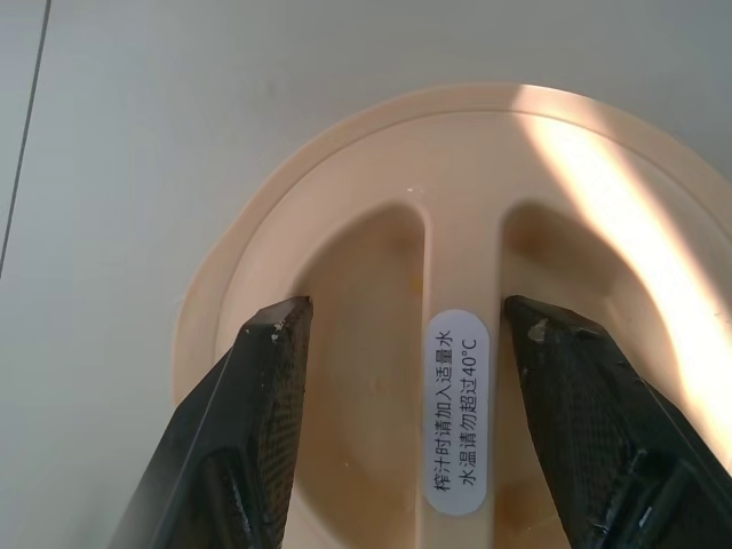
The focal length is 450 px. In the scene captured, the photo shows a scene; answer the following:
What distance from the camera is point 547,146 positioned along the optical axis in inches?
3.88

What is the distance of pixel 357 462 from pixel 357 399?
0.015 meters

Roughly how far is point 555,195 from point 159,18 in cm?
14.2

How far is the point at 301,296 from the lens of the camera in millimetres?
106

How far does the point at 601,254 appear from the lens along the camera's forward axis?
3.73 inches

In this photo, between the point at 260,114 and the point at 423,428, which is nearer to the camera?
the point at 423,428

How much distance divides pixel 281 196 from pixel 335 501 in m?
0.073

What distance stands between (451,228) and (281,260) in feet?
0.133

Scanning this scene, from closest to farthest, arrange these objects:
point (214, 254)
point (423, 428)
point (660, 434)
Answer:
point (660, 434) < point (423, 428) < point (214, 254)

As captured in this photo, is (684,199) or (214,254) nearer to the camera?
(684,199)

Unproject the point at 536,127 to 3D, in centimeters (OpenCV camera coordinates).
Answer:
(3.9, -3.3, 10.0)

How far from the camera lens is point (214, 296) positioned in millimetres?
119

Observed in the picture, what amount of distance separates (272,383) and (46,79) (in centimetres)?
16.8

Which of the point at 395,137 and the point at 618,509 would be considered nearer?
the point at 618,509

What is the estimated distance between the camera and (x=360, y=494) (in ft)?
0.337

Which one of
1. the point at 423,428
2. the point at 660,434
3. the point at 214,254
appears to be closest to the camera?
the point at 660,434

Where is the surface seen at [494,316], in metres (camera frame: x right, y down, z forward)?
(0.027, 0.008, 0.091)

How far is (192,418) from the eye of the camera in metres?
0.065

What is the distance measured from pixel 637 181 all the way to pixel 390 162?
5.3cm

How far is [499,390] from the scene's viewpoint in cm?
10.3

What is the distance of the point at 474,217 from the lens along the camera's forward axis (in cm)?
9.6

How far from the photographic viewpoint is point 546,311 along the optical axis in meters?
0.090

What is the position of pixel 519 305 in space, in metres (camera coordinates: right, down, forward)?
(0.033, 0.007, 0.096)
